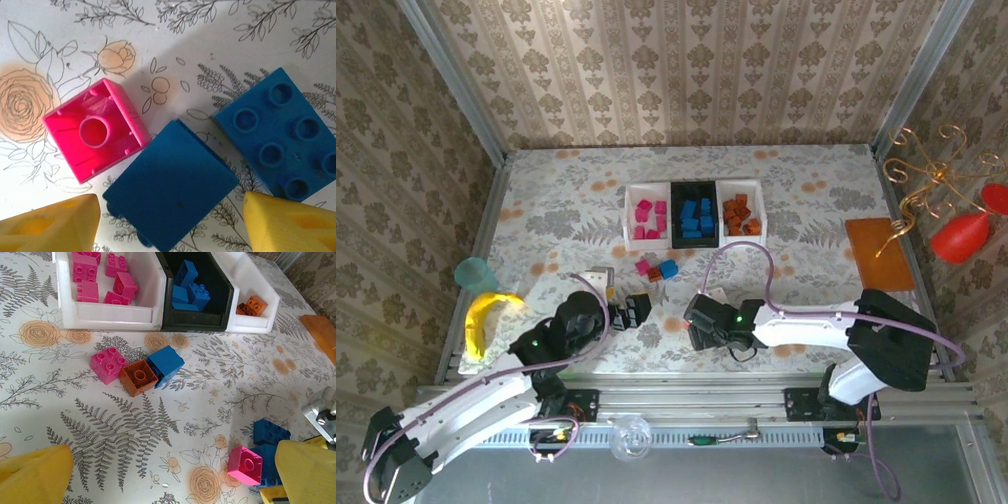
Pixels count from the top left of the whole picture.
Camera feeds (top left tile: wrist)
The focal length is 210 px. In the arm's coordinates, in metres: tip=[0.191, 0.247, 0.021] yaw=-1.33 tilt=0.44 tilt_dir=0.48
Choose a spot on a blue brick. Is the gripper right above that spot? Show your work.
Blue brick: at (173, 189)
Spot straight below the gripper: (172, 204)
Offset right in the image ≈ 0.002 m
Offset up in the image ≈ 0.014 m
Image right, in the arm's axes = (cos(yaw), sin(yaw)) = (cos(-1.33), sin(-1.33)) = (0.238, -0.971)
Image up, in the arm's axes = (-sin(yaw), cos(yaw)) = (0.971, 0.238)
Move = offset right × image right + offset up × image up = 0.002 × (0.238, -0.971) + 0.014 × (0.971, 0.238) = (0.014, 0.001) m
Goal = tip + move = (0.191, 0.247) + (0.014, 0.001) = (0.205, 0.248) m
Length of the move = √(0.014² + 0.001²) = 0.014 m
Lined up (within 0.02 m)? 0.014 < 0.02, so yes
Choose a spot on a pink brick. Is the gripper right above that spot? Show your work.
Pink brick: at (94, 131)
Spot straight below the gripper: (172, 204)
Offset right in the image ≈ -0.032 m
Offset up in the image ≈ 0.034 m
Image right, in the arm's axes = (cos(yaw), sin(yaw)) = (cos(-1.33), sin(-1.33)) = (0.238, -0.971)
Image up, in the arm's axes = (-sin(yaw), cos(yaw)) = (0.971, 0.238)
Move = offset right × image right + offset up × image up = -0.032 × (0.238, -0.971) + 0.034 × (0.971, 0.238) = (0.025, 0.039) m
Goal = tip + move = (0.191, 0.247) + (0.025, 0.039) = (0.216, 0.286) m
Length of the move = √(0.025² + 0.039²) = 0.046 m
Lined up (within 0.02 m)? 0.046 ≥ 0.02, so no
